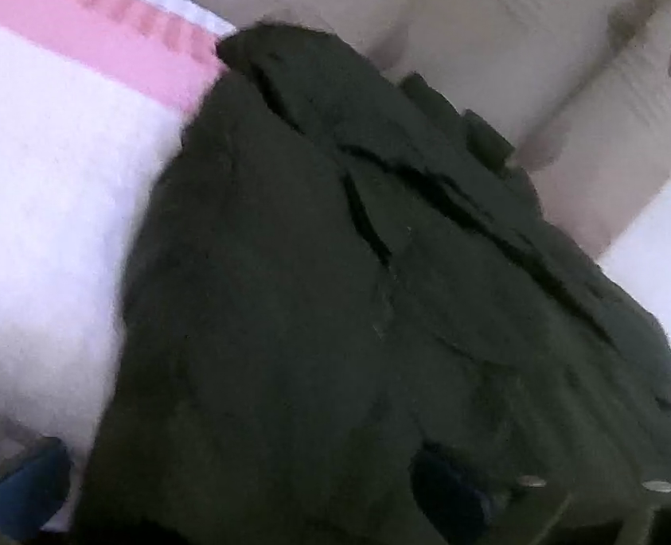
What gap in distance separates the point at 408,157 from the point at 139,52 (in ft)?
0.66

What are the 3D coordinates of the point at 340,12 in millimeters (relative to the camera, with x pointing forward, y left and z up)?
(678, -13, 315)

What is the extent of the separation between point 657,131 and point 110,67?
0.73 m

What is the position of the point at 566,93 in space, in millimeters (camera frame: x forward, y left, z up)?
(740, -316, 241)

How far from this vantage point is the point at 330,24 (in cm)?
68.4

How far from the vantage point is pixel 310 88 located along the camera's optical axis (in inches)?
16.04

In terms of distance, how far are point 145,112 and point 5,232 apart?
150mm

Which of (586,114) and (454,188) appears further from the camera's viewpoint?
(586,114)

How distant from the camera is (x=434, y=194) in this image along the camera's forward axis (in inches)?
16.53

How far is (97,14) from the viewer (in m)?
0.39

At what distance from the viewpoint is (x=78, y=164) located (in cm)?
21.2

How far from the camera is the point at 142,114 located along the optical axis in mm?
287

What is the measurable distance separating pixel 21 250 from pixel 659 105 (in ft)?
2.66

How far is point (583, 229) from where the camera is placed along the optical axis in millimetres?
837

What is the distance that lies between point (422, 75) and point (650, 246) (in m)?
0.49

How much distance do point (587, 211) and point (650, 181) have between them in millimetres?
118

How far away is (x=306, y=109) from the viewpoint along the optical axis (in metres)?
0.39

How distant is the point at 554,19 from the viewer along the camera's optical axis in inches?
26.55

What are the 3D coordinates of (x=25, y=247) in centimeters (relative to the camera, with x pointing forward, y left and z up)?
(16.0, 9.1, 0.9)
